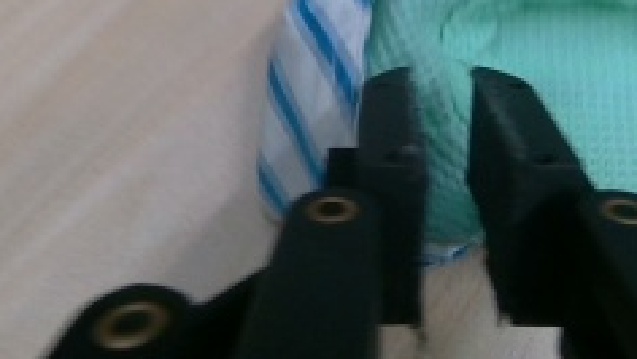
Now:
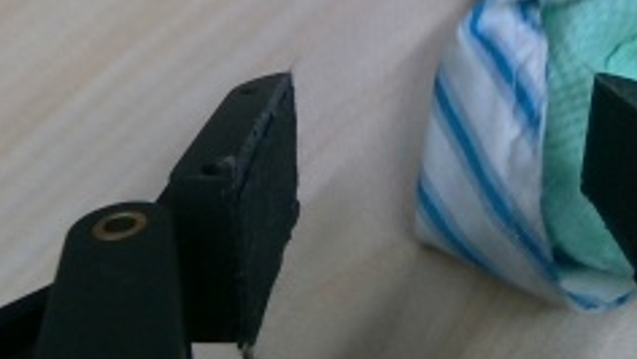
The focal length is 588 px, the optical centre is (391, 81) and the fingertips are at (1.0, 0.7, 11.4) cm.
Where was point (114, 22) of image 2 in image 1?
out of view
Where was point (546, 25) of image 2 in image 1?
out of view
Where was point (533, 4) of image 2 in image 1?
out of view
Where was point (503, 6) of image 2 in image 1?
out of view
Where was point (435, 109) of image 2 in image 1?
[269, 92]
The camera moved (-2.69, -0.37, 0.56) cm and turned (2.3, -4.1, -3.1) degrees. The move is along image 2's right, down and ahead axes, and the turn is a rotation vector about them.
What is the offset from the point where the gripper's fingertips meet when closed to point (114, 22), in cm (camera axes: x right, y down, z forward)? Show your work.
In image 1: out of view, so can't triangulate
Estimated depth: about 14.1 cm
Right of the camera = (x - centre x) * depth / focal length = (114 - 391) * 14.1 / 588 = -6.6 cm
Down from the camera = (y - centre y) * depth / focal length = (22 - 81) * 14.1 / 588 = -1.4 cm
Offset = (right, down, depth) - fingertips = (-6.6, -1.4, 14.1) - (1.0, 0.7, 11.4) = (-7.6, -2.1, 2.7) cm
Would closing now pinch that exact spot? no
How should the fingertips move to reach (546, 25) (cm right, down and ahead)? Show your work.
In image 1: out of view, so can't triangulate
Estimated depth: about 12.7 cm
Right of the camera = (x - centre x) * depth / focal length = (546 - 391) * 12.7 / 588 = 3.3 cm
Down from the camera = (y - centre y) * depth / focal length = (25 - 81) * 12.7 / 588 = -1.2 cm
Offset = (right, down, depth) - fingertips = (3.3, -1.2, 12.7) - (1.0, 0.7, 11.4) = (2.3, -1.9, 1.3) cm
Would closing now pinch that exact spot? no
